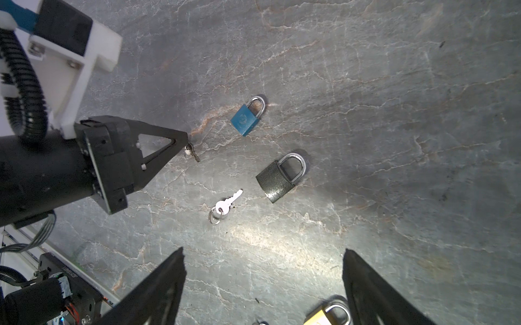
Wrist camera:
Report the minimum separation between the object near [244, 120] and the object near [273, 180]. ~43 millimeters
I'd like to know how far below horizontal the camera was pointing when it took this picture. ~67°
